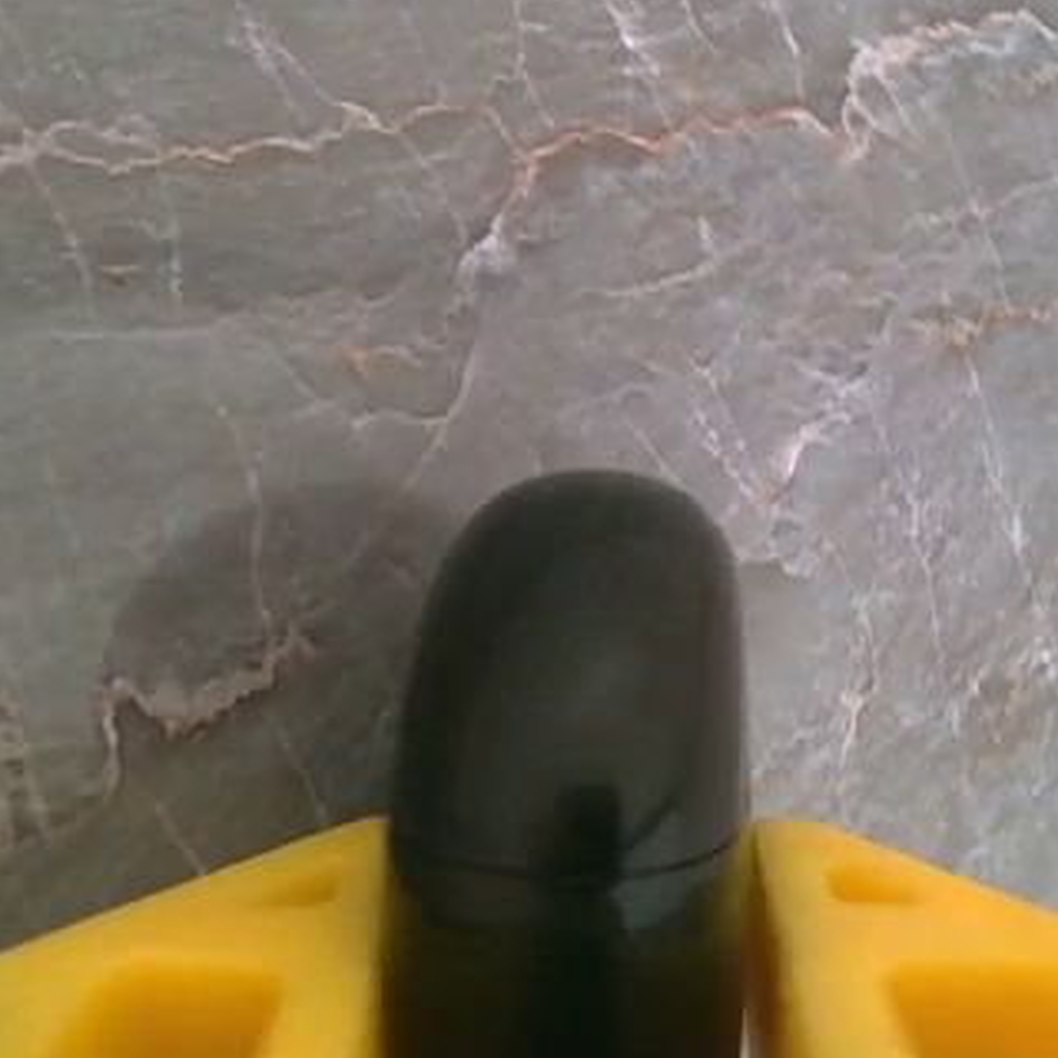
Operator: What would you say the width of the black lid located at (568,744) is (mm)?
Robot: 20 millimetres.
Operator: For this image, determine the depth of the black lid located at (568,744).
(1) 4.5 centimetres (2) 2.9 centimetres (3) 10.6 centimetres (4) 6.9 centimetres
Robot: 4
